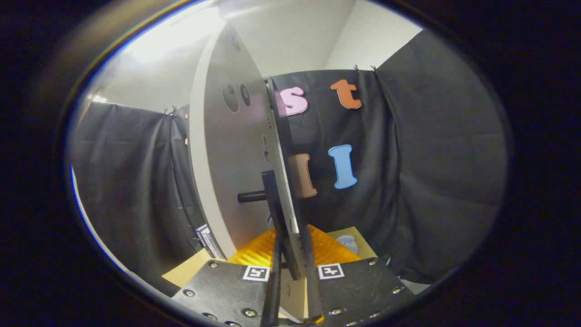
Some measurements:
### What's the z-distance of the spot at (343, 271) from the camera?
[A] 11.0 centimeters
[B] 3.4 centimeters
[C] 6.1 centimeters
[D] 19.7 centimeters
C

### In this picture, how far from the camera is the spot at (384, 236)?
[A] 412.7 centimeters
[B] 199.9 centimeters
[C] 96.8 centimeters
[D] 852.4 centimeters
C

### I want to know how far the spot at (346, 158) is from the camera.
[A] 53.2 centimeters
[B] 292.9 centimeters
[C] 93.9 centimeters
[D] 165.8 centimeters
C

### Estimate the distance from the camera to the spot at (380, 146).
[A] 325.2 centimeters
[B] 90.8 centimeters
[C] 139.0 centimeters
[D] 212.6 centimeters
B

